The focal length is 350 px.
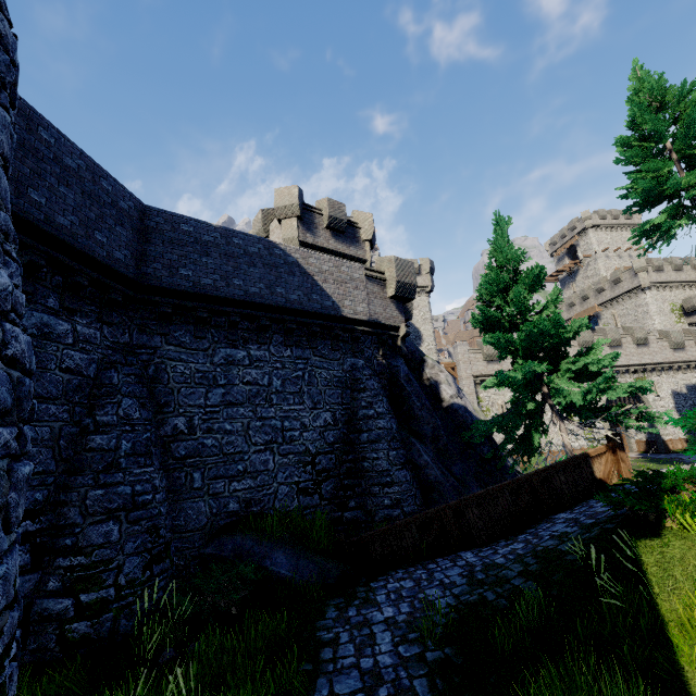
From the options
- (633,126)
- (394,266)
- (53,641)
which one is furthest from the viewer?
(633,126)

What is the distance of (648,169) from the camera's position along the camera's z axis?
1617 centimetres

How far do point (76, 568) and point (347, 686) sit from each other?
550 cm

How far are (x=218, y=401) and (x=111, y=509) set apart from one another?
384cm

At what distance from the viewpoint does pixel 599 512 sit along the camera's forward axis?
8195mm

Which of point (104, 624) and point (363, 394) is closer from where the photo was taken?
point (104, 624)

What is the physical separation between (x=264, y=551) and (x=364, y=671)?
4556mm

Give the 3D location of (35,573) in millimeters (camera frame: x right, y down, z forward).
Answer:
(-5910, 4266, 6578)

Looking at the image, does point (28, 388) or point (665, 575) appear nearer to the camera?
point (28, 388)

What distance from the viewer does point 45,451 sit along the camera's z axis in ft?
23.1

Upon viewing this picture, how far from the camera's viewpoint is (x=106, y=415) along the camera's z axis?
8.10 m

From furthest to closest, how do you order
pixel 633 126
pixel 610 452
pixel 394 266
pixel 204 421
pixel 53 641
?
pixel 633 126 > pixel 394 266 > pixel 610 452 > pixel 204 421 > pixel 53 641

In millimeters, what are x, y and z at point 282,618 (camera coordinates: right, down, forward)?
(-1323, 5433, 6996)

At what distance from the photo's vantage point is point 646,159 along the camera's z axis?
56.2 feet

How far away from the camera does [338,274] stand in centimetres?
1408

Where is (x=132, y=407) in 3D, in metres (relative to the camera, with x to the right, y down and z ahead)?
(-5.31, 1.46, 8.55)

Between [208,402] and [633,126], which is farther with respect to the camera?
[633,126]

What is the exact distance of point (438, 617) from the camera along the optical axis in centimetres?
626

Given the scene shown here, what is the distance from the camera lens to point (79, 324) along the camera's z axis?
8164 millimetres

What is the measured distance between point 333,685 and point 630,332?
138 ft

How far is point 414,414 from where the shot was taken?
14.1 metres

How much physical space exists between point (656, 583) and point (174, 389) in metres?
11.0

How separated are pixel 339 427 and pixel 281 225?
39.9 feet
